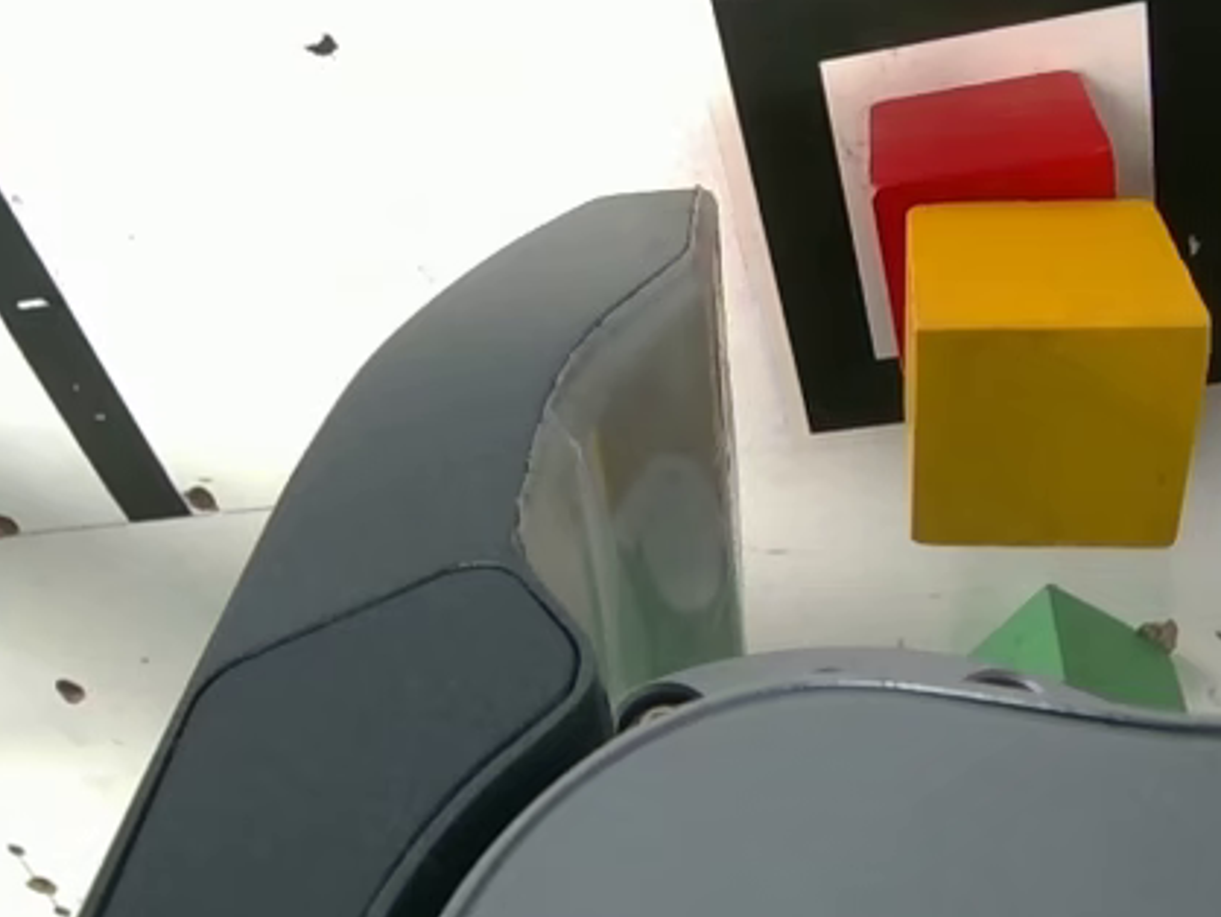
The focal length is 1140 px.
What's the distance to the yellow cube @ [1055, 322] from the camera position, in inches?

roughly 6.2in

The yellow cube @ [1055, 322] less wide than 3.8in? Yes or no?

yes

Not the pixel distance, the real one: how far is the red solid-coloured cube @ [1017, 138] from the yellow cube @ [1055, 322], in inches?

roughly 2.0in

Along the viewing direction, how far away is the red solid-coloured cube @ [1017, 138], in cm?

roughly 19.6cm

